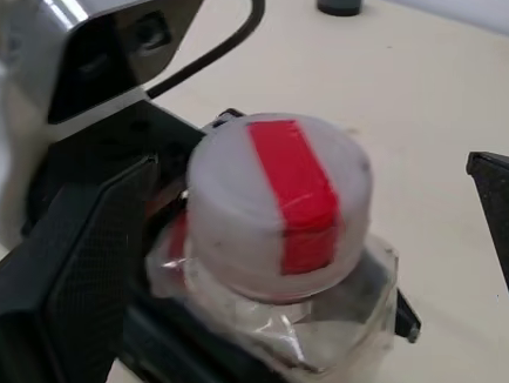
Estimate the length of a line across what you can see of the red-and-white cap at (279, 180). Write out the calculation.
Actual size ≈ 4.1 cm
Edge pixels: (279, 114), (279, 301)
Apparent size = 301 - 114 = 187 px
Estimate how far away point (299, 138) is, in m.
0.100
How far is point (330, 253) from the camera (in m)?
0.090
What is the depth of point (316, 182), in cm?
9.0
